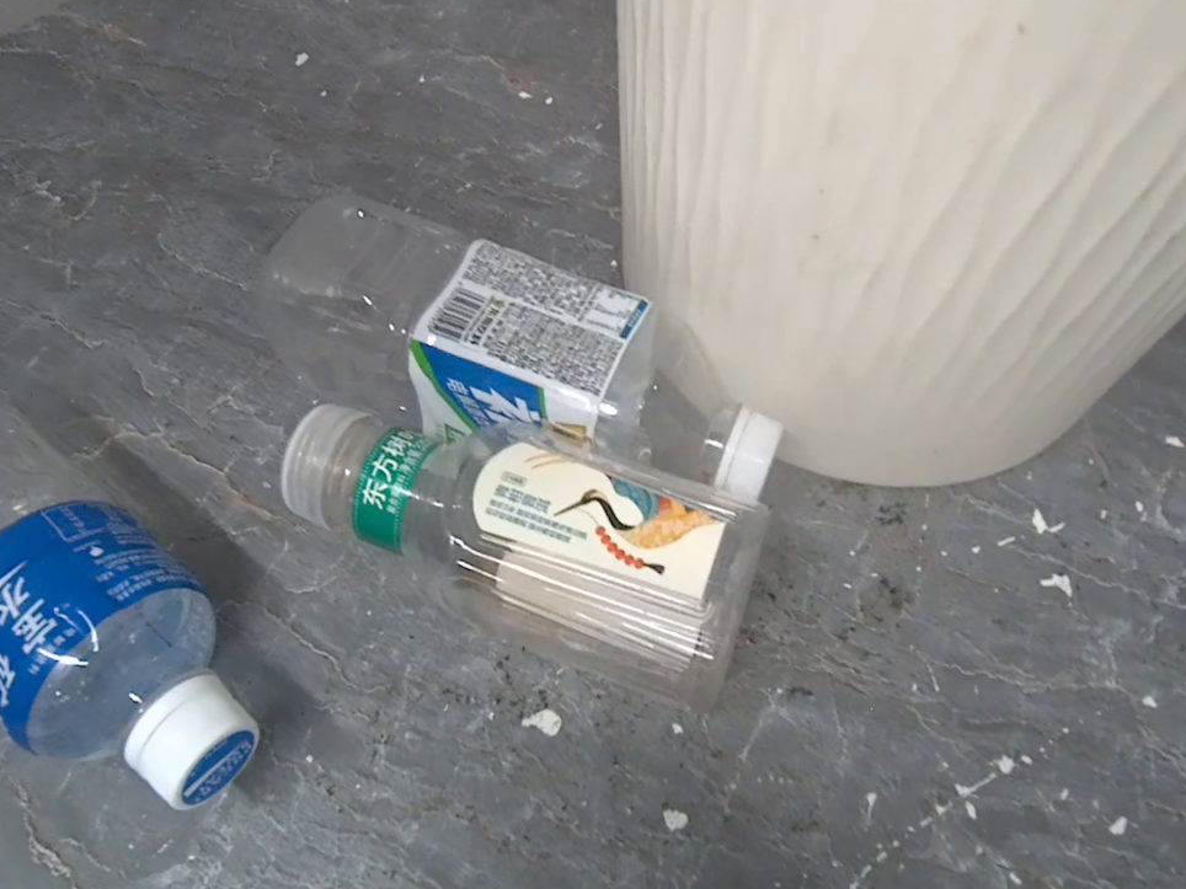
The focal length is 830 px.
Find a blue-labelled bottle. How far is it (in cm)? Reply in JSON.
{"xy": [69, 616], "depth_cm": 23.3}
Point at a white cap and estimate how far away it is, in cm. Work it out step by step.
Location: (192, 739)
Opposite edges: (151, 700), (231, 779)
Size in pixels = sqrt((231 - 151)^2 + (779 - 700)^2) = 112 px
True size: about 3.2 cm
Depth = focal length * true size / size in pixels = 830 * 3.2 / 112 = 23.7 cm
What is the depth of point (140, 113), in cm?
44.0
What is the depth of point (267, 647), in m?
0.294
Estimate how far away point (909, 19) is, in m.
0.178
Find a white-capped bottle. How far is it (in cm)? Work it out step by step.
Location: (438, 330)
Opposite edges: (263, 268), (775, 449)
Size in pixels = sqrt((775 - 263)^2 + (449 - 268)^2) = 543 px
True size: about 19.4 cm
Depth = focal length * true size / size in pixels = 830 * 19.4 / 543 = 29.7 cm
